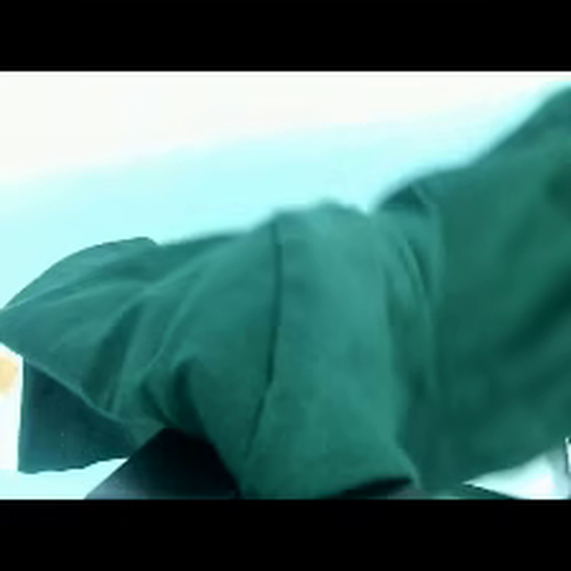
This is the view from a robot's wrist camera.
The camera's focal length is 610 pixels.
[request] If you measured straight from the spot at (230, 223) to the spot at (19, 105) with a ruler, what would you get? Use a full sentence.
[reply] The segment joining the spot at (230, 223) and the spot at (19, 105) has a length of 17.5 centimeters.
[request] How far from the camera would you say the spot at (342, 166) is? Use a full sentence.
[reply] The estimated depth of the spot at (342, 166) from the camera is 56.0 centimeters.
[request] Report the point-to-point distance between the spot at (207, 215) and the spot at (62, 225). Use a full sentence.
[reply] A string stretched from the spot at (207, 215) to the spot at (62, 225) would measure 11.2 centimeters.
[request] Tell me the distance from the viewpoint to the spot at (62, 225). Use a full sentence.
[reply] The estimated depth of the spot at (62, 225) from the camera is 42.7 centimeters.
[request] What's the depth of the spot at (230, 223) in this frame? Use a full sentence.
[reply] The distance from the camera to the spot at (230, 223) is 49.1 centimeters.
[request] Which sits further from the lens, the spot at (225, 172) or the spot at (424, 87)? Use a full sentence.
[reply] Of the pair the spot at (424, 87) and the spot at (225, 172), the one farther out is the spot at (424, 87).
